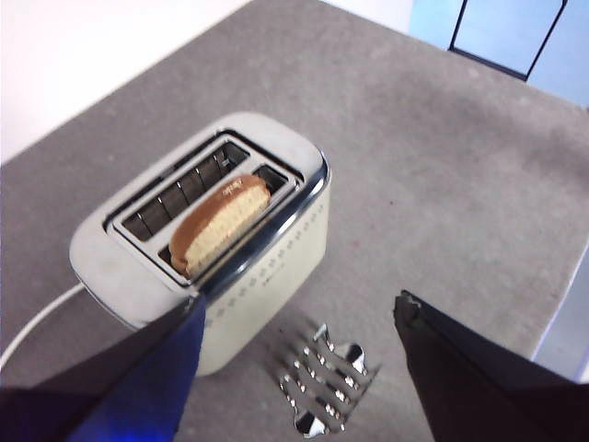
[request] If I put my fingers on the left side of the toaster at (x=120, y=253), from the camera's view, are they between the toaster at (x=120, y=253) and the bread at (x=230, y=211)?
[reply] no
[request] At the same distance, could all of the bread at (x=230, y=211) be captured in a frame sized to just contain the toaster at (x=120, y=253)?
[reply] yes
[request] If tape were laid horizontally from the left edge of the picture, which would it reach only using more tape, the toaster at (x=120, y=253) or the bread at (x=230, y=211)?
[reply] the bread
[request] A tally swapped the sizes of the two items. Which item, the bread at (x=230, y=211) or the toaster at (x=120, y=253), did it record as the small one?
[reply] the toaster
